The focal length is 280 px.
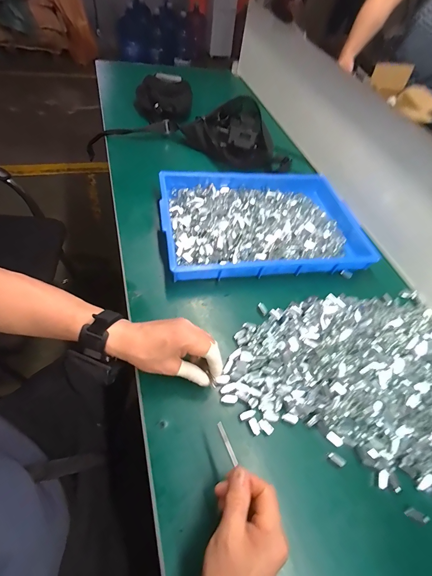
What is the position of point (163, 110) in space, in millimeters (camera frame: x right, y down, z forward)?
(-152, -519, 823)

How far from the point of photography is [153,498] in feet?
1.10

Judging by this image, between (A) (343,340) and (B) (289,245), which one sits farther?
(B) (289,245)

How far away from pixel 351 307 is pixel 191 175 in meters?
0.45

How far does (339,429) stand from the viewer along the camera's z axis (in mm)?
393

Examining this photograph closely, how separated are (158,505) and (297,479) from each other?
0.18 m

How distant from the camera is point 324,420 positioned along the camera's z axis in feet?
1.31

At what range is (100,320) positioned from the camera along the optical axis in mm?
353

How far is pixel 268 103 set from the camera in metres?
1.14

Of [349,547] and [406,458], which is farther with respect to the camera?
[406,458]

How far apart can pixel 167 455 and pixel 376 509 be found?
275 millimetres

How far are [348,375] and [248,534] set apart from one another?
0.803 feet

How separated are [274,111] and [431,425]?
3.864 ft

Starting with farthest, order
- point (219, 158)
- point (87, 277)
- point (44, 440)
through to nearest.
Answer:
point (87, 277)
point (219, 158)
point (44, 440)

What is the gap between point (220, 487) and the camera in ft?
1.04

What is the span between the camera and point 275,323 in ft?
1.56

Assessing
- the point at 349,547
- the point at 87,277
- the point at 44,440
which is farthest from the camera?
the point at 87,277

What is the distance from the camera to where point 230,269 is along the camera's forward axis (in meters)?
0.51

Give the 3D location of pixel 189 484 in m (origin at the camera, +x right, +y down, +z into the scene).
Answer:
(-0.033, 0.242, 0.347)

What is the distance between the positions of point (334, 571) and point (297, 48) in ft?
4.36

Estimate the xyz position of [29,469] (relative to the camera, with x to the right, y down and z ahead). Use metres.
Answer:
(-0.270, 0.262, 0.408)

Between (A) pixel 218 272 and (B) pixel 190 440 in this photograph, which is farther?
(A) pixel 218 272

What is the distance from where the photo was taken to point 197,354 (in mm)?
359
